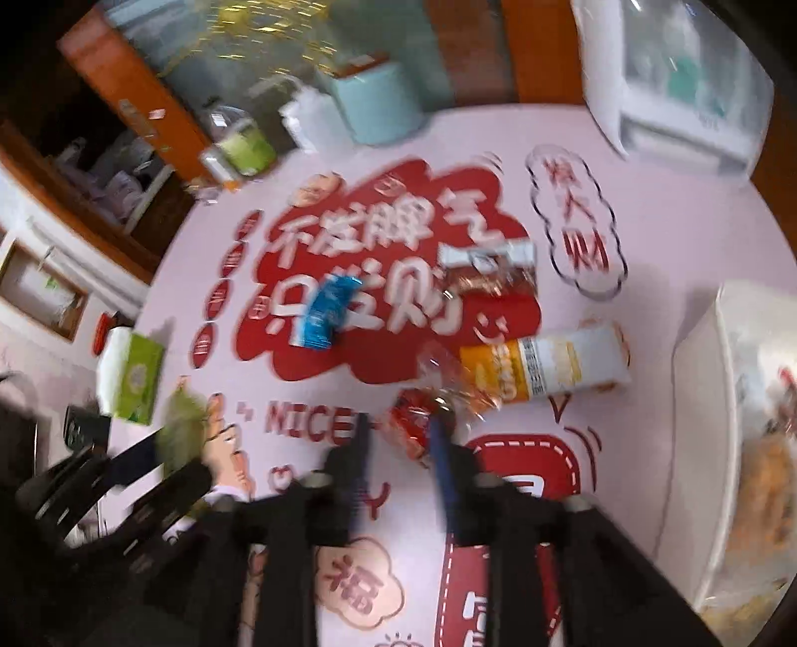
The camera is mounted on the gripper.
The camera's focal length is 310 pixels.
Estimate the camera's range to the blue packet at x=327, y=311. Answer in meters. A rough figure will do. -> 0.27 m
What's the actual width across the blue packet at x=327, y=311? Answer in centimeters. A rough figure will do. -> 4 cm
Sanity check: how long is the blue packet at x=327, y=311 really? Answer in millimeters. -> 78 mm
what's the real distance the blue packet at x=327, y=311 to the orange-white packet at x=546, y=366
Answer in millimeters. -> 187 mm
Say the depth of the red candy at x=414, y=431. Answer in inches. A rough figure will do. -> 7 in
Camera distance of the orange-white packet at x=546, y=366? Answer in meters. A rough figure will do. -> 0.19 m
